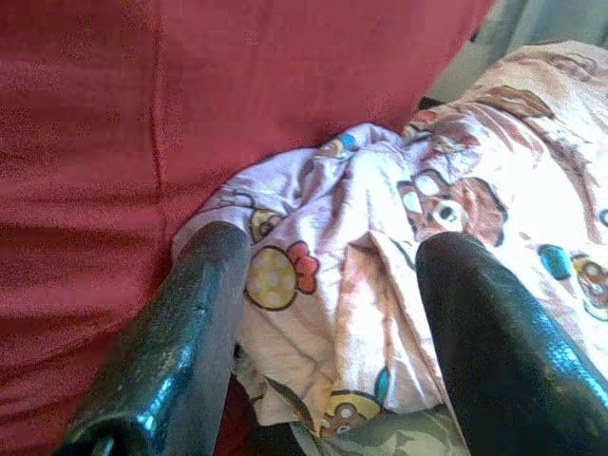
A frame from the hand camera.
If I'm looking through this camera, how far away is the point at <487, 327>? The depth is 6.7 cm.
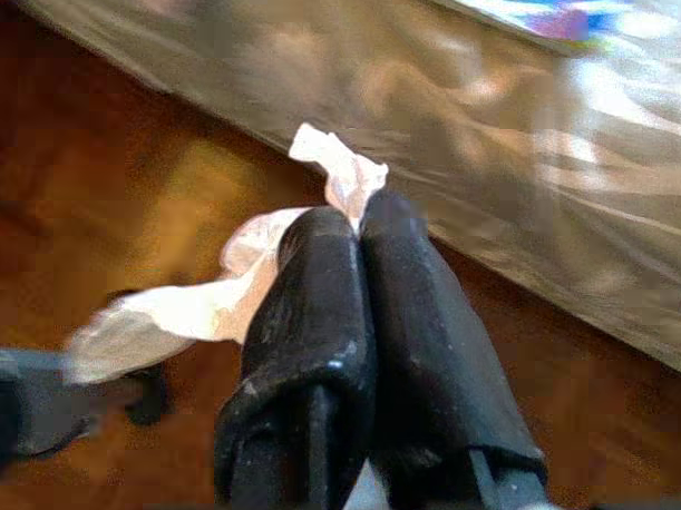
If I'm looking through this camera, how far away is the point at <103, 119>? The depth is 85.2 cm.
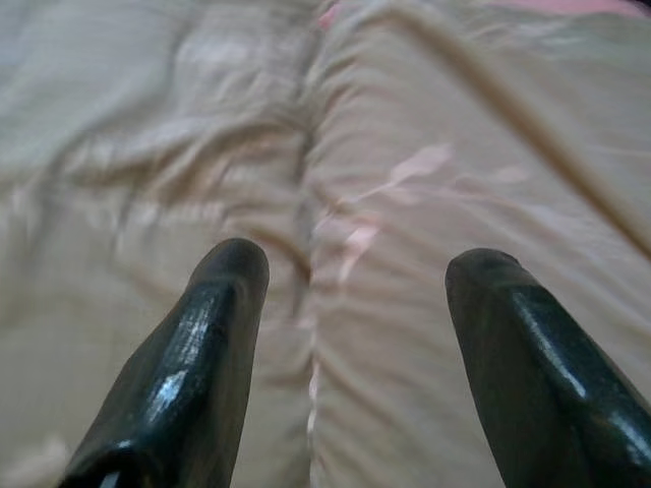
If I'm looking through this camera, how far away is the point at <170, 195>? The depth is 33.6 cm.
